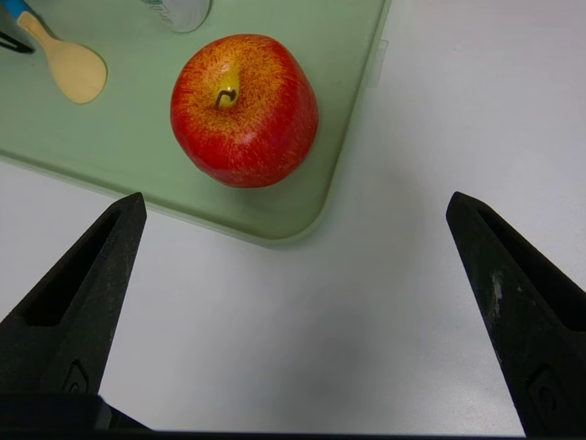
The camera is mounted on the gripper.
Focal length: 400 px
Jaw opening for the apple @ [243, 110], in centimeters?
around 7.0 cm

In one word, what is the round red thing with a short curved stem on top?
Apple

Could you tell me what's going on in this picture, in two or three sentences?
A pale green tray sits on a white surface, holding a red apple near its corner. A small wooden spoon-like utensil with a blue handle and part of a whitish container are also on the tray, near the top edge of the view. Two dark gripper fingers reach in from the left and right, with nothing held between them.

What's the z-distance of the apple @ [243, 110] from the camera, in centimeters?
around 18.9 cm

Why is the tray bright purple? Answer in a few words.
It isn't purple; it's pale green.

